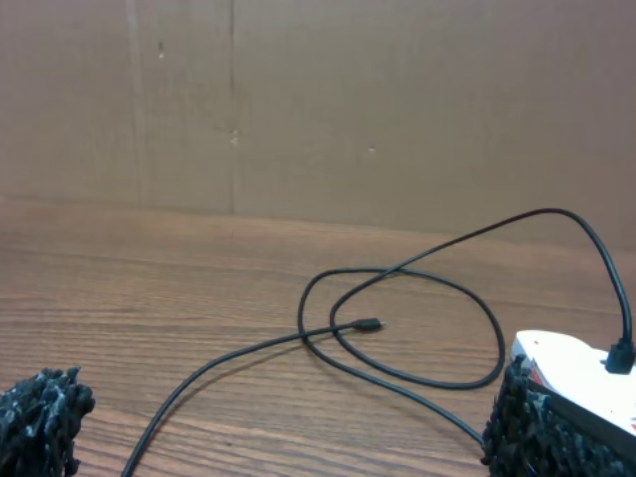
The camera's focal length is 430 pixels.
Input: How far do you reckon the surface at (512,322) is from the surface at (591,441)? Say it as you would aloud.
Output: Forty-one centimetres
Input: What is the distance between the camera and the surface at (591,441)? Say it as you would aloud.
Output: Seven centimetres
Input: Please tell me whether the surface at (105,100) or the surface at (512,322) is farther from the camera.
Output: The surface at (105,100)
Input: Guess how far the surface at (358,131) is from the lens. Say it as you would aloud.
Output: Fifty-nine centimetres
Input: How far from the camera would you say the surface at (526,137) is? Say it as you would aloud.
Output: Fifty-seven centimetres
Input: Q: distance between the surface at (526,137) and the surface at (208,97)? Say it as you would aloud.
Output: Forty-two centimetres
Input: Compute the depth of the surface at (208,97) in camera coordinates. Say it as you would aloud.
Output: Fifty-eight centimetres
